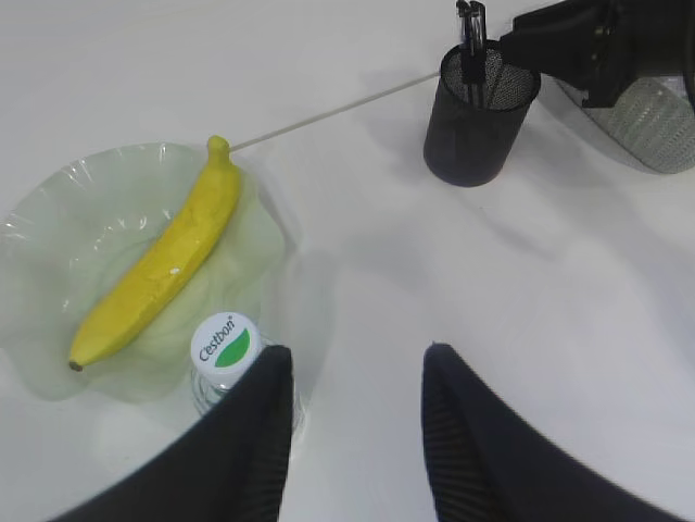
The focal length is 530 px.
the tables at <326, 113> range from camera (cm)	54.2
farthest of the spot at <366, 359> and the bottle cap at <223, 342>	spot at <366, 359>
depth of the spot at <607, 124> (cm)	52.4
